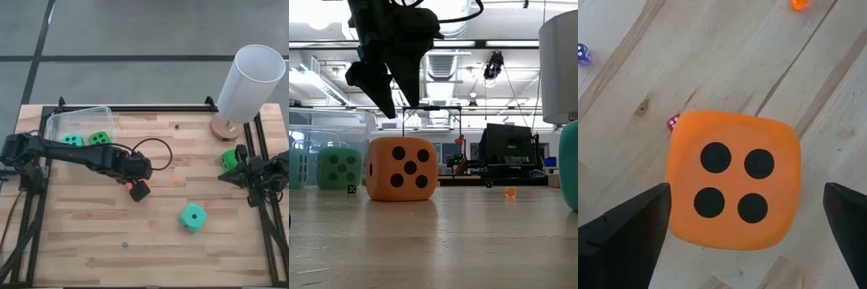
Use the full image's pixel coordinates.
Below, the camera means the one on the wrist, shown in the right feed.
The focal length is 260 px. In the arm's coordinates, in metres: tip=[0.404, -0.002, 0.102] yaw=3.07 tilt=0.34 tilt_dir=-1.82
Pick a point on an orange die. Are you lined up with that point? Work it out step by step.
Orange die: at (734, 181)
Spot straight below the gripper: (739, 180)
Gap right in the image ≈ -0.003 m
Gap up in the image ≈ -0.001 m
Image right, in the arm's axes = (cos(yaw), sin(yaw)) = (cos(3.07), sin(3.07)) = (-0.997, 0.072)
Image up, in the arm's axes = (-sin(yaw), cos(yaw)) = (-0.072, -0.997)
Move = gap right × image right + gap up × image up = -0.003 × (-0.997, 0.072) + (-0.001) × (-0.072, -0.997) = (0.003, 0.001) m
Goal = tip + move = (0.404, -0.002) + (0.003, 0.001) = (0.407, -0.001) m
Length of the move = √(0.003² + 0.001²) = 0.003 m
Lined up (within 0.02 m)? 0.003 < 0.02, so yes
